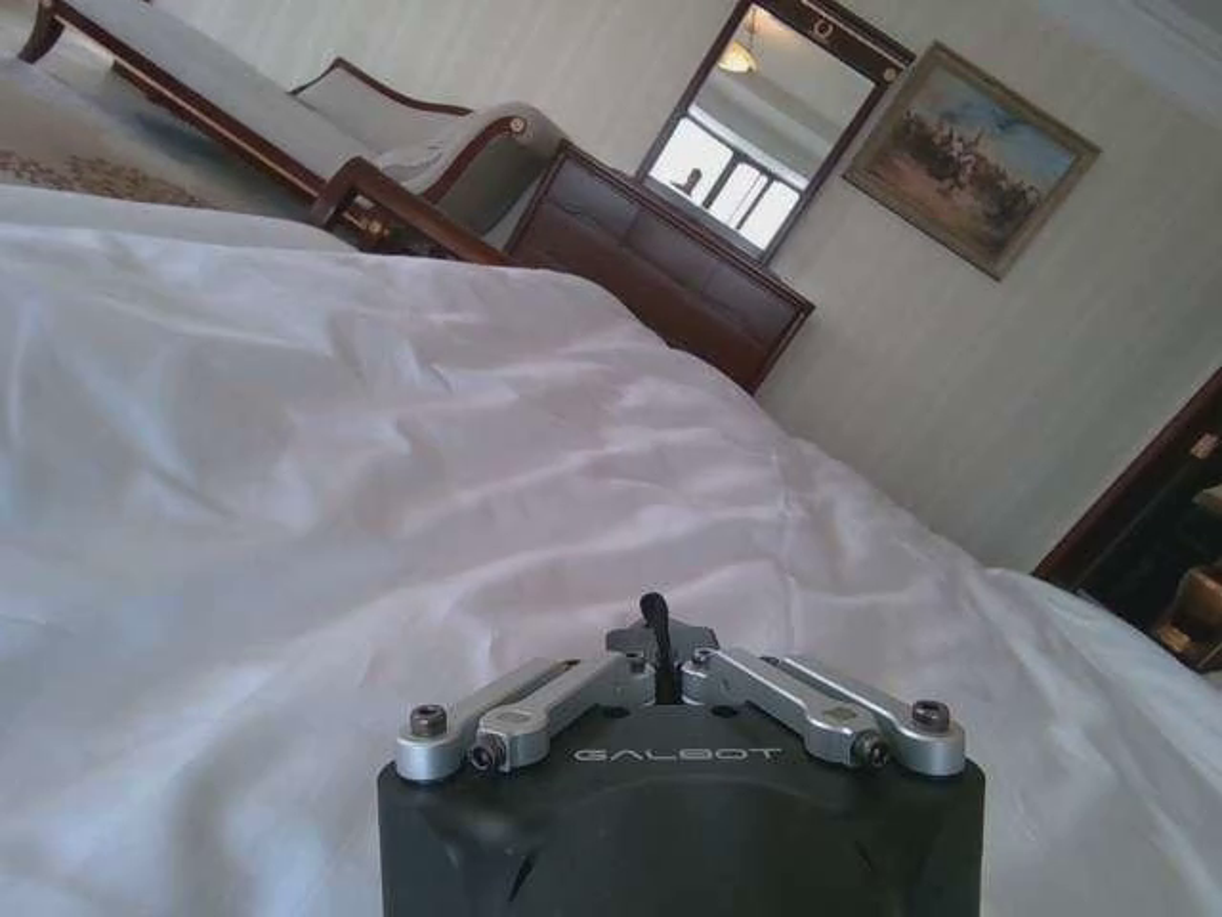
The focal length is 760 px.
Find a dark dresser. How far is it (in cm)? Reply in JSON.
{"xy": [592, 224], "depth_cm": 289.9}
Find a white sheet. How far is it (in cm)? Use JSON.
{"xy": [316, 488], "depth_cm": 34.0}
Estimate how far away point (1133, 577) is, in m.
3.185
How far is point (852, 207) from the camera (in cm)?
317.7
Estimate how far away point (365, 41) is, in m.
3.304
